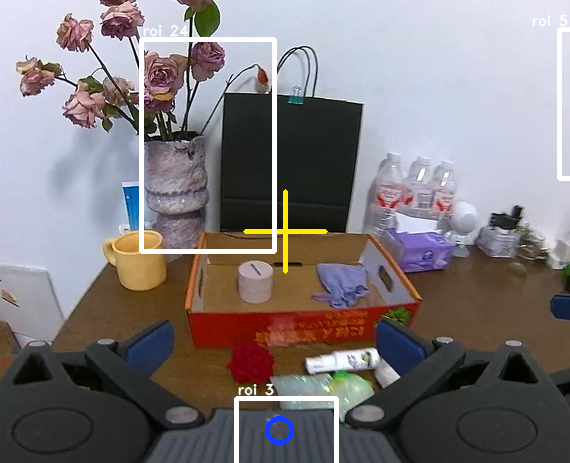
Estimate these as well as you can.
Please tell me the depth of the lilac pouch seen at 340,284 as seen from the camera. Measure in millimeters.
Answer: 538
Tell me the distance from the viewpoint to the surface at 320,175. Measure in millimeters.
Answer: 586
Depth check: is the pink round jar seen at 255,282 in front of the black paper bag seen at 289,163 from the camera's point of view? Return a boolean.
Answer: true
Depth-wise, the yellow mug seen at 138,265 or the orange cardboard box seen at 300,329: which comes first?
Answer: orange cardboard box
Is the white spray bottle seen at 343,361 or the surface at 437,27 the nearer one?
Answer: white spray bottle seen at 343,361
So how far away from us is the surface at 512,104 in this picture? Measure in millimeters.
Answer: 638
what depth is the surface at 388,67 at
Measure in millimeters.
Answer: 611
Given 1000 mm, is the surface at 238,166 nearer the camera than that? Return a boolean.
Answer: true
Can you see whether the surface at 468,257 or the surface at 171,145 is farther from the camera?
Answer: surface at 468,257
